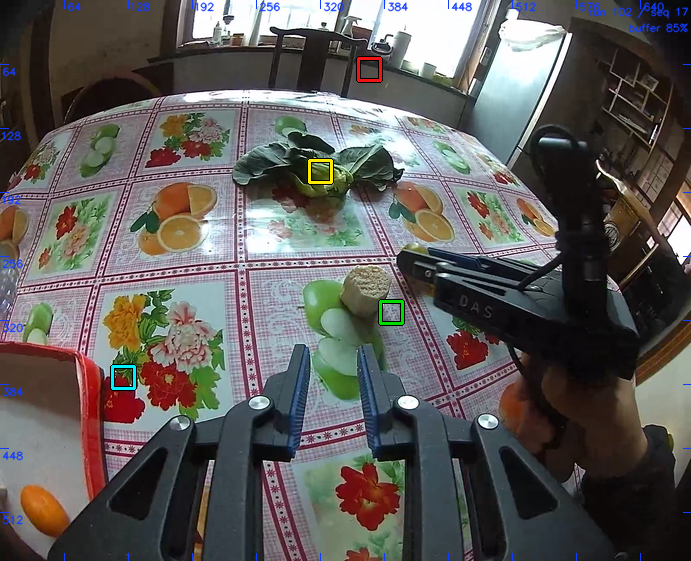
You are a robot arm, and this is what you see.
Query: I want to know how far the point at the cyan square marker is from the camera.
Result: Looks like 0.118 m.
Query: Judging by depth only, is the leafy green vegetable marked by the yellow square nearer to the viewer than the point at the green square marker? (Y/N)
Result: N.
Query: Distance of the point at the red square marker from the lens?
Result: It's roughly 1.069 m from the lens.
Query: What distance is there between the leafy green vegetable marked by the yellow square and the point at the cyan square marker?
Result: Looks like 0.227 m.
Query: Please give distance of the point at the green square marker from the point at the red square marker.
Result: They're about 1.461 m apart.
